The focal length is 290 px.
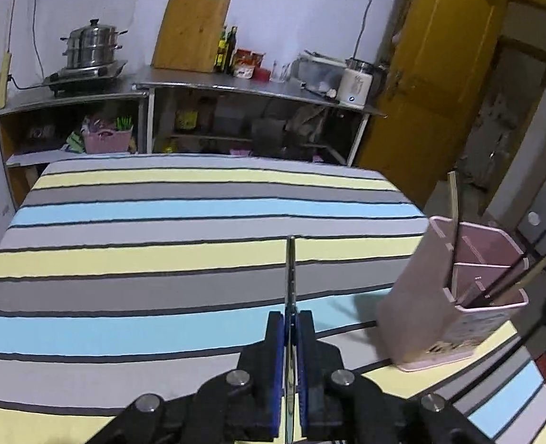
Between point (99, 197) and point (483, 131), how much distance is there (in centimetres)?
397.2

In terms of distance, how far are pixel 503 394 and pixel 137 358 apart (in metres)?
0.43

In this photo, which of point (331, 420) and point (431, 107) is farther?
point (431, 107)

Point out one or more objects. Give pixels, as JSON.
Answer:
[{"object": "thin metal chopstick", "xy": [291, 278]}]

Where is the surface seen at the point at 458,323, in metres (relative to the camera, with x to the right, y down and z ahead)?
(0.171, 0.092, 0.218)

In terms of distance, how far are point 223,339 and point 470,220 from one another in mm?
2841

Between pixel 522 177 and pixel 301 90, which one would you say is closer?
pixel 301 90

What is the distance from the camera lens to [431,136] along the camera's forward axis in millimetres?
1625

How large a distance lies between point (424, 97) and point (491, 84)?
219.1 cm

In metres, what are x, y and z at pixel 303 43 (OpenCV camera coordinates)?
(0.153, -0.988, 1.395)

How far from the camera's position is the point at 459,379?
255mm

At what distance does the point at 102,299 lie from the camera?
25.9cm

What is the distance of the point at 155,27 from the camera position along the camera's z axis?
1.13 meters

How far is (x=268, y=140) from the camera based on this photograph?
4.904ft

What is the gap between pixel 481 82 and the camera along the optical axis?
1.44m

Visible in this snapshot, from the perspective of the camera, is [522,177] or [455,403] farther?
[522,177]

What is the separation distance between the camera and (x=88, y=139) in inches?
38.16

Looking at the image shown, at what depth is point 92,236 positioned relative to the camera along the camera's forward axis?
32.4 centimetres
